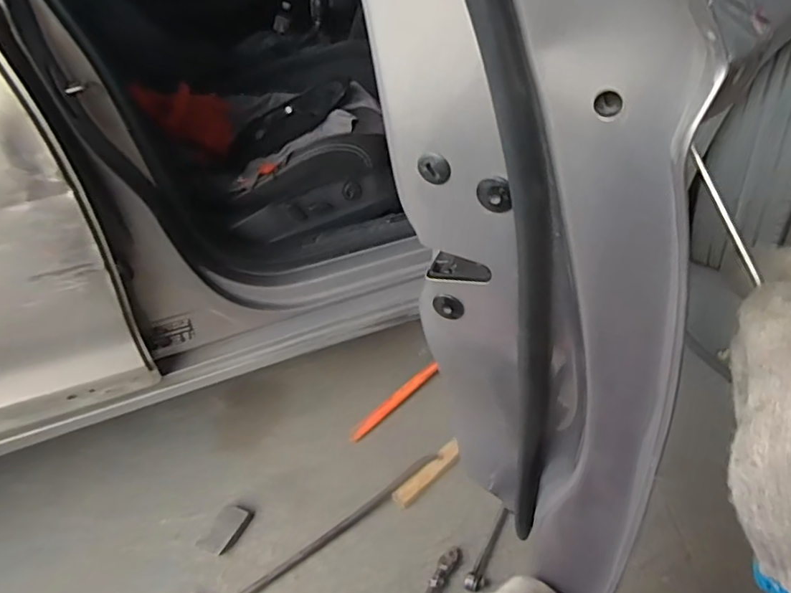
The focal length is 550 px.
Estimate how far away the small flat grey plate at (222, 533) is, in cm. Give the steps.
Opposite edges: (245, 504), (207, 552)
Real span ~ 11.5 cm
Apparent span = sqrt((245 - 207)**2 + (552 - 504)**2) = 61 px
Distance = focal length * real span / apparent span = 550 * 11.5 / 61 = 103.7 cm
